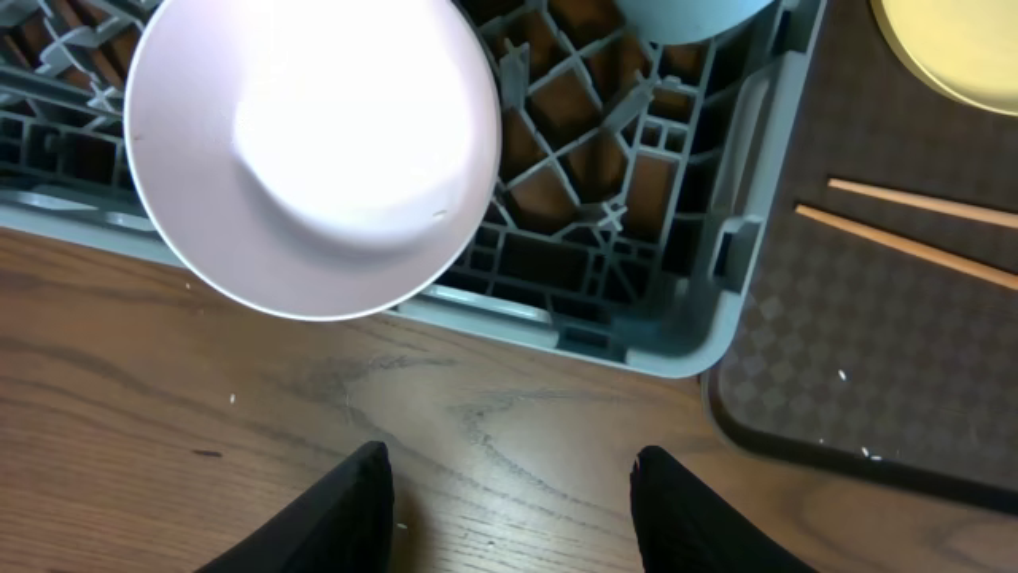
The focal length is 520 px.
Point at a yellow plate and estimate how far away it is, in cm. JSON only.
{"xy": [951, 37], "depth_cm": 28.0}
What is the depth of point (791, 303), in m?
0.30
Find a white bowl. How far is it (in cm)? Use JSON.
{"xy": [312, 124], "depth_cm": 19.0}
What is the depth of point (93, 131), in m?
0.28
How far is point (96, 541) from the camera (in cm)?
33.1
